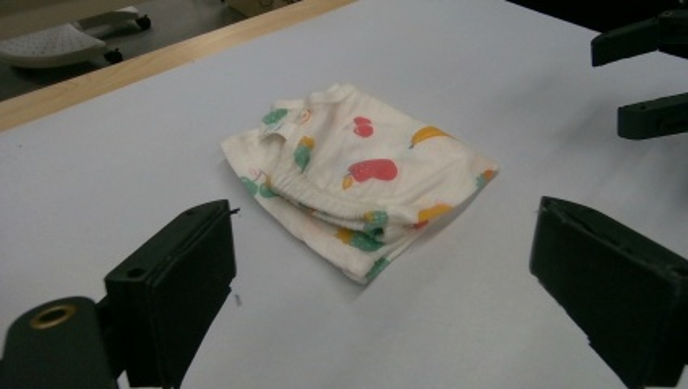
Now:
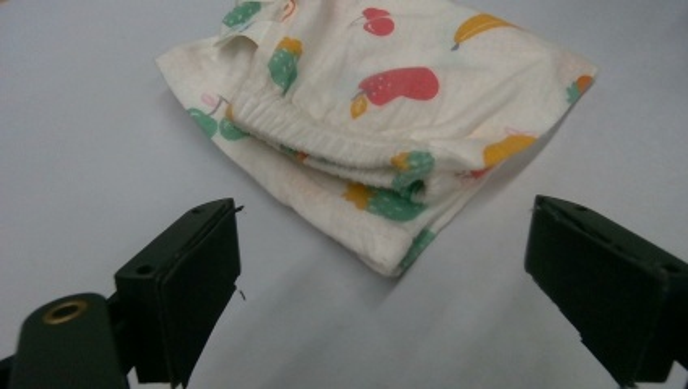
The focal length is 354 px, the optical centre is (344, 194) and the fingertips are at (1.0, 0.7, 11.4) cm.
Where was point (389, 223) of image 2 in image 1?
[361, 252]
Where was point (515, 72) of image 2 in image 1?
[445, 165]
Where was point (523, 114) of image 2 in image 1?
[447, 192]
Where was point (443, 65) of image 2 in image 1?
[402, 158]
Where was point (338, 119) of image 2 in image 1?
[334, 189]
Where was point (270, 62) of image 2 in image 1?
[295, 152]
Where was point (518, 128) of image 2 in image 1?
[443, 200]
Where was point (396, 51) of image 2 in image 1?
[373, 147]
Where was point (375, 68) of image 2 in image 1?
[359, 158]
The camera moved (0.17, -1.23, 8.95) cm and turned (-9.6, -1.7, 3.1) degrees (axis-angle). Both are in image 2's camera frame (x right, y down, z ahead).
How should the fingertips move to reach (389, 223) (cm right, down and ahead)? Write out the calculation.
Match in image 1: (361, 252)
Lens distortion: small
Without the rotation = (361, 252) rotated by (9.6, 1.7, -3.1) degrees = (373, 191)
Parallax in y = 191 − 223 = -32 px
Pixels from centre = 191 − 194 = -3 px
Depth = (focal length × move down − pixels from centre × move ahead) ÷ parallax = (354 × (-1.23) − (-3) × 8.95) ÷ (-32) = (-435.42 − (-26.85)) ÷ (-32) = -408.57 ÷ (-32) = 12.8 cm
Right of the camera = (x − centre x) × depth ÷ focal length = (389 − 344) × 12.8 ÷ 354 = 1.6 cm
Down from the camera = (y − centre y) × depth ÷ focal length = (223 − 194) × 12.8 ÷ 354 = 1.0 cm
Offset = (right, down, depth) − fingertips = (1.6, 1.0, 12.8) − (1.0, 0.7, 11.4) = (0.6, 0.3, 1.4) cm
Is that point where the fingertips would close? maybe
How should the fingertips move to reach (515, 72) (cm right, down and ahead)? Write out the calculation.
Match in image 1: (445, 165)
Lens distortion: small
Without the rotation = (445, 165) rotated by (9.6, 1.7, -3.1) degrees = (456, 97)
Parallax in x = 456 − 515 = -59 px
Pixels from centre = 456 − 344 = 112 px
Depth = (focal length × move right − pixels from centre × move ahead) ÷ parallax = (354 × 0.17 − 112 × 8.95) ÷ (-59) = (60.18 − 1002.4) ÷ (-59) = -942.22 ÷ (-59) = 16.0 cm
Right of the camera = (x − centre x) × depth ÷ focal length = (515 − 344) × 16.0 ÷ 354 = 7.7 cm
Down from the camera = (y − centre y) × depth ÷ focal length = (72 − 194) × 16.0 ÷ 354 = -5.5 cm
Offset = (right, down, depth) − fingertips = (7.7, -5.5, 16.0) − (1.0, 0.7, 11.4) = (6.7, -6.2, 4.6) cm
Is that point where the fingertips would close? no
